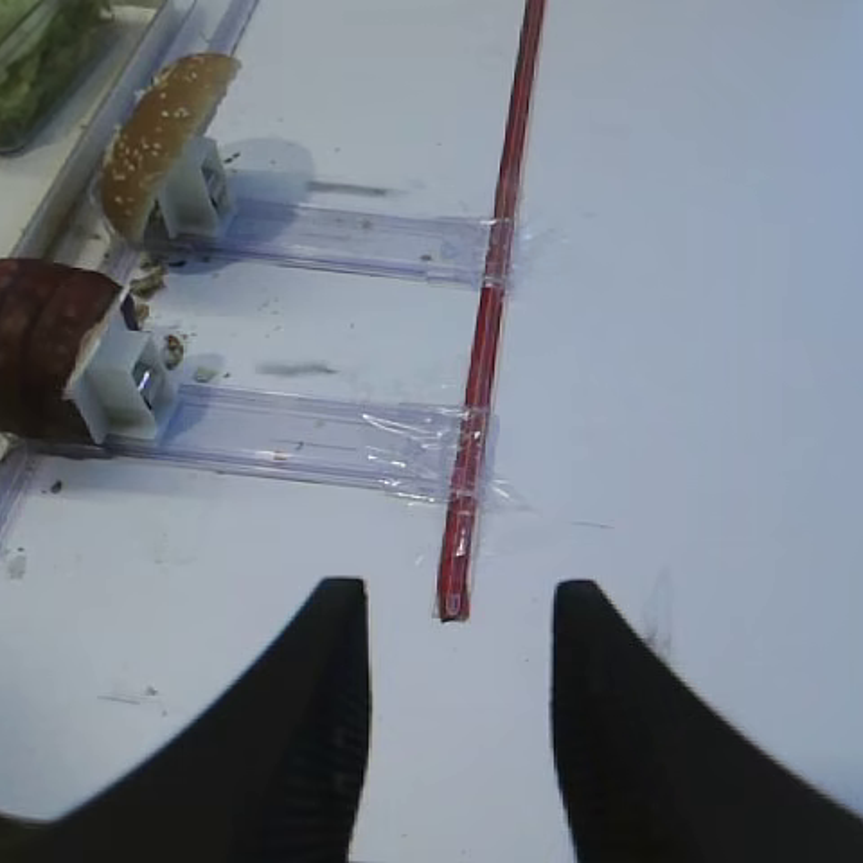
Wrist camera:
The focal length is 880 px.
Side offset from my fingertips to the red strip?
Right: 1 cm
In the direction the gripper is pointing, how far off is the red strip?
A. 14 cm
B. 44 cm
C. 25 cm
C. 25 cm
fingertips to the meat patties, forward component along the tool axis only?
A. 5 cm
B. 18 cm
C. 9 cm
B. 18 cm
